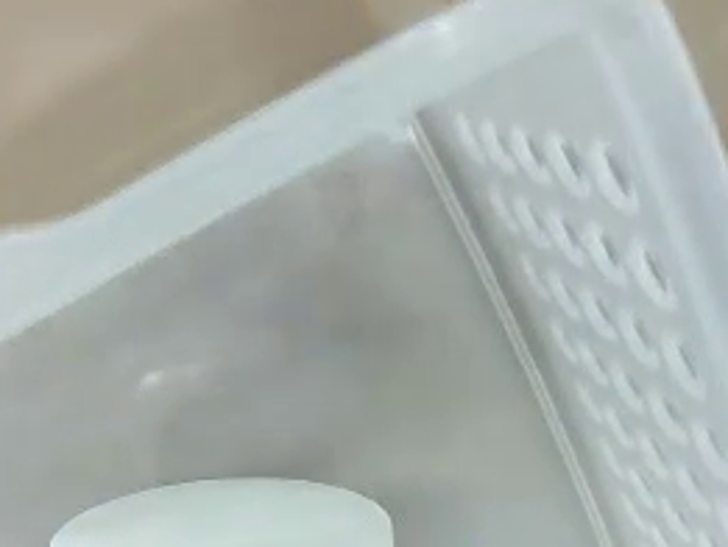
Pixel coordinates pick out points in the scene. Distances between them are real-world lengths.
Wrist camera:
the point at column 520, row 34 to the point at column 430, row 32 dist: 0.4 in.
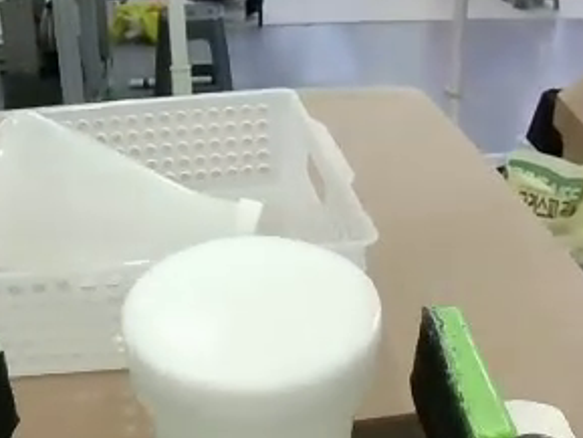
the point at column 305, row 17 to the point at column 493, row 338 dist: 140.5 in.
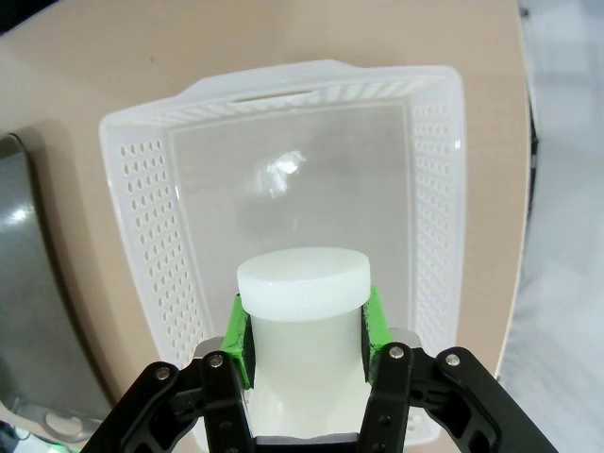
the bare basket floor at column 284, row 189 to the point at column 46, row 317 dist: 13.0 in.
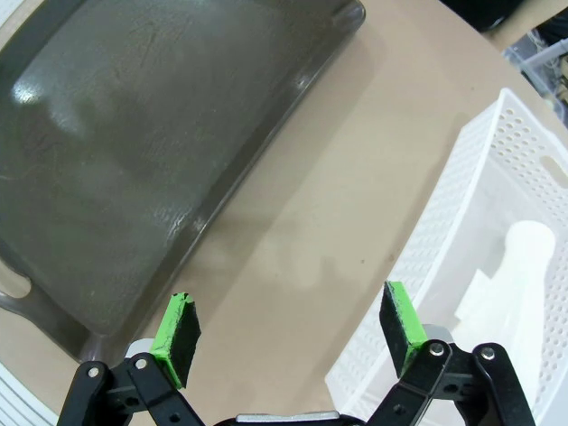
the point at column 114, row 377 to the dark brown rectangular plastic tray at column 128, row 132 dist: 8.8 in.
